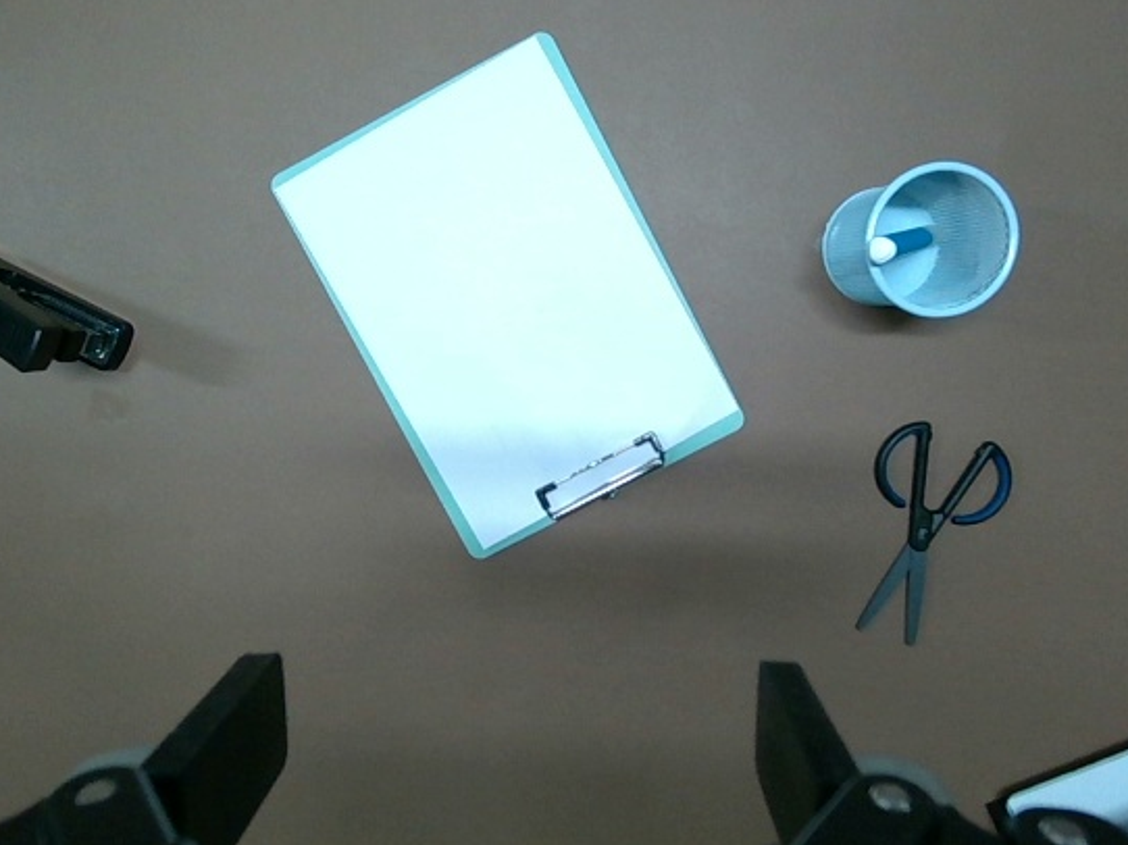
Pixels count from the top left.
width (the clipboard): 0.222 m.
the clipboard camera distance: 0.570 m.
